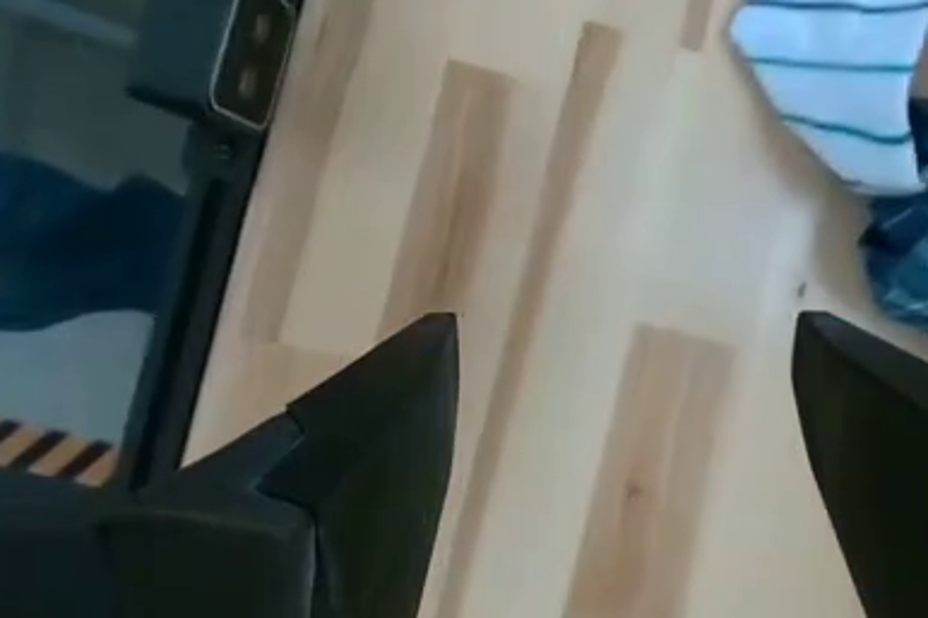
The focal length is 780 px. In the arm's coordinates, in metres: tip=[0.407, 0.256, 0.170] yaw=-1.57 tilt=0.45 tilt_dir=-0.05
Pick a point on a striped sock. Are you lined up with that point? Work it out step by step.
Striped sock: pixel (871, 1)
Where the gripper would land: (566, 311)
Gap right in the image ≈ 0.092 m
Gap up in the image ≈ 0.097 m
Image right, in the arm's axes = (cos(yaw), sin(yaw)) = (cos(-1.57), sin(-1.57)) = (0.001, -1.000)
Image up, in the arm's axes = (-sin(yaw), cos(yaw)) = (1.000, 0.001)
Move = gap right × image right + gap up × image up = 0.092 × (0.001, -1.000) + 0.097 × (1.000, 0.001) = (0.097, -0.092) m
Goal = tip + move = (0.407, 0.256) + (0.097, -0.092) = (0.504, 0.164) m
Length of the move = √(0.097² + (-0.092)²) = 0.134 m
Lined up (within 0.02 m)? 0.134 ≥ 0.02, so no
